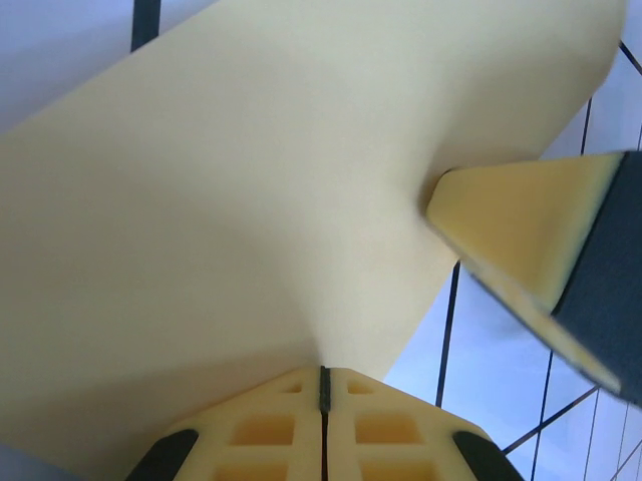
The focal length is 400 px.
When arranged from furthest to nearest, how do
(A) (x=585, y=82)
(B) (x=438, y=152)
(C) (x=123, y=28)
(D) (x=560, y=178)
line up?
(A) (x=585, y=82) > (B) (x=438, y=152) > (D) (x=560, y=178) > (C) (x=123, y=28)

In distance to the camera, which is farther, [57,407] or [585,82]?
[585,82]

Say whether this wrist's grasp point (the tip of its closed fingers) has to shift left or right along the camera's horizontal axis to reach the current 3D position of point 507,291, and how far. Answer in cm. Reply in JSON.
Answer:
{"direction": "right", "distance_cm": 4.9}

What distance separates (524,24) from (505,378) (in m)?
0.136

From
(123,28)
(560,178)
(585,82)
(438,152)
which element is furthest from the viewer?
(585,82)

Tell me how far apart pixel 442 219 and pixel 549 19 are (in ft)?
0.338

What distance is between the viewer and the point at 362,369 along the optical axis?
0.108 m

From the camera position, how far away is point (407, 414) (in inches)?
2.73

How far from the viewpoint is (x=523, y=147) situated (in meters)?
0.147

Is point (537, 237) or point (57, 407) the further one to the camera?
point (537, 237)

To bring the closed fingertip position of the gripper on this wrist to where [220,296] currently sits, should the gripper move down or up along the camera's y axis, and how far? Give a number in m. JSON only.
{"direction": "up", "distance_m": 0.024}

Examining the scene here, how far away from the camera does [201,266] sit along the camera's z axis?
0.238 ft

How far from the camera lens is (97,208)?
0.060 m

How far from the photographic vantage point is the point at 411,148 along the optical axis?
0.106 metres

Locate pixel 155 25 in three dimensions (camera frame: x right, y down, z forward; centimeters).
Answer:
(-2.6, -3.5, 6.3)

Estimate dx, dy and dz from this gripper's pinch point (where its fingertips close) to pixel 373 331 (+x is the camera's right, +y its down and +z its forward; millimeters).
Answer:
(13, -10, 14)

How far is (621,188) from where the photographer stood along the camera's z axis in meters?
0.078

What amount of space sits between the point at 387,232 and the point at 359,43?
1.82 inches

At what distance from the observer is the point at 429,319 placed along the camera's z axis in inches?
4.88

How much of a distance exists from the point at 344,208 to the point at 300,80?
30mm

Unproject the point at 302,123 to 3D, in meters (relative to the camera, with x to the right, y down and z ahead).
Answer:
(-0.003, -0.025, 0.083)

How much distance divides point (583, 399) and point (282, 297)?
9.88 inches

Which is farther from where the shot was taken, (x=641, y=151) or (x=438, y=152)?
(x=438, y=152)

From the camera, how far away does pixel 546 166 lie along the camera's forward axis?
0.087 m

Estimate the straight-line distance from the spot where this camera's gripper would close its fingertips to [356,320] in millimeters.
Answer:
19

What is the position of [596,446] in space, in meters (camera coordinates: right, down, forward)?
(0.198, 0.146, 0.281)
